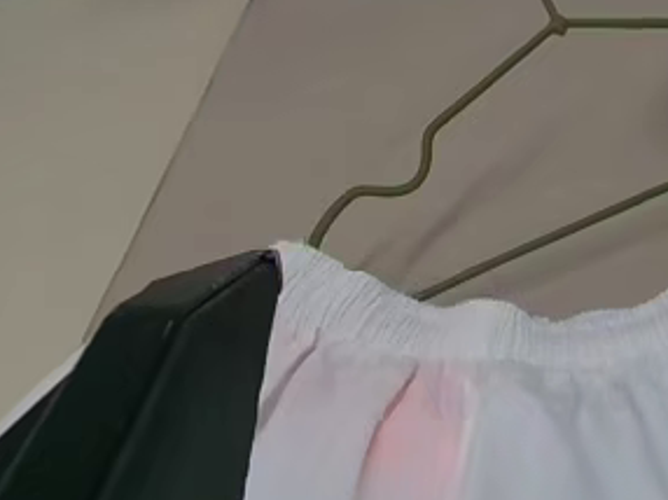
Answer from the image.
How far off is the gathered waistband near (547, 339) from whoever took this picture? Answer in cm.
That's 34.1 cm.

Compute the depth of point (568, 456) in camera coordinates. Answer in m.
Looks like 0.299 m.

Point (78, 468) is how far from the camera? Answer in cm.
Its depth is about 6.8 cm.

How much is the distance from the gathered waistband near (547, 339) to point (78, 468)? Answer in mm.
Close to 291 mm.

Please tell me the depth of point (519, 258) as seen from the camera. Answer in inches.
Estimated at 15.8 in.

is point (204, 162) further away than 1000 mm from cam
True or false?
false

